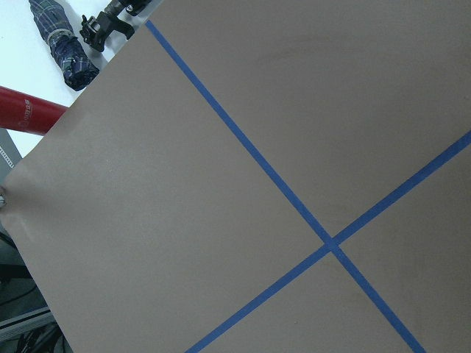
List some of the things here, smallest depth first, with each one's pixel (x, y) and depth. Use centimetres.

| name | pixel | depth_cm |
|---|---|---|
| red cylindrical can | [19, 111] | 52.4 |
| black metal clamp | [95, 31] | 59.2 |
| folded plaid umbrella | [52, 23] | 63.6 |

